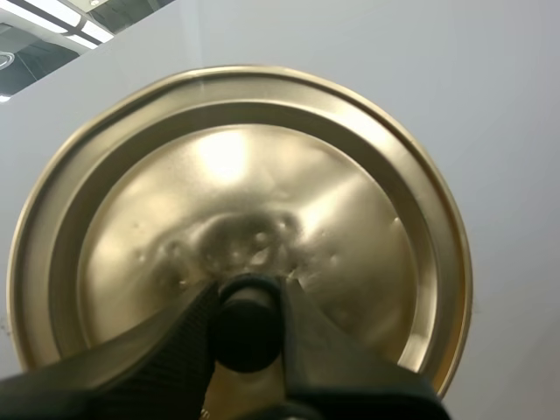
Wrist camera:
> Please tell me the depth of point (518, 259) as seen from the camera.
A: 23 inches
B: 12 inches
B
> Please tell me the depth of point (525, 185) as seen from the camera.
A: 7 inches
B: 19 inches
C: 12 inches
C
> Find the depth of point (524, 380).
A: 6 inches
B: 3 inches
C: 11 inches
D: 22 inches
C
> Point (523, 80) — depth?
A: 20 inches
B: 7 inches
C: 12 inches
C
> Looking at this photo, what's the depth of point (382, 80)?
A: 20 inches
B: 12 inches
B
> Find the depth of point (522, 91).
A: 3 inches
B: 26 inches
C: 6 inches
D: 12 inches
D
